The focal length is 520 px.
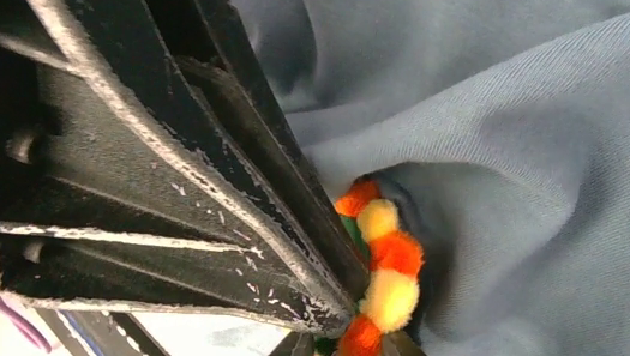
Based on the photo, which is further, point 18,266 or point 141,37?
point 18,266

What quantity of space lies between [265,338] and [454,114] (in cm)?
15.9

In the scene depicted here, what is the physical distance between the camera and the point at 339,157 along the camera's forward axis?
0.509ft

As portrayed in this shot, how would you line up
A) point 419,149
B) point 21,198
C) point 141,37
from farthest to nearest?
point 419,149 > point 21,198 > point 141,37

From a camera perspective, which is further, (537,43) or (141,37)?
(537,43)

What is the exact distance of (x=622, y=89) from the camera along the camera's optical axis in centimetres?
10.4

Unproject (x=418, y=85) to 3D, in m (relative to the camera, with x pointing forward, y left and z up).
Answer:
(0.140, -0.028, 0.025)

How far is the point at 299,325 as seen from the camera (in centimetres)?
12.5

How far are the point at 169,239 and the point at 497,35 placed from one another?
0.086m

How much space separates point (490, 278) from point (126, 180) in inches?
3.78

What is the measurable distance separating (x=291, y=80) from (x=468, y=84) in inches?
2.78

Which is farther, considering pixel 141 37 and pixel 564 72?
pixel 564 72

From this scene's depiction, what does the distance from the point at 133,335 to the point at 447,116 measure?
0.317 metres

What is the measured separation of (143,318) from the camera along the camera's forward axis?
34.4 centimetres

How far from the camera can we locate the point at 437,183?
0.144 m

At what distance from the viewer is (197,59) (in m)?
0.105

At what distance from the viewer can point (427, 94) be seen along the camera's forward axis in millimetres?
139

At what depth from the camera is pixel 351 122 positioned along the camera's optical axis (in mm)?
160

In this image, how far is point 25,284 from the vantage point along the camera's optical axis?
0.115 m

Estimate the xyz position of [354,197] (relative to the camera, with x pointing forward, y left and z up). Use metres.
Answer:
(0.154, -0.012, -0.006)

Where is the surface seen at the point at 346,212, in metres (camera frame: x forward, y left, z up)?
(0.152, -0.009, -0.010)

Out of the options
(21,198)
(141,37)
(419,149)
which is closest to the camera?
(141,37)
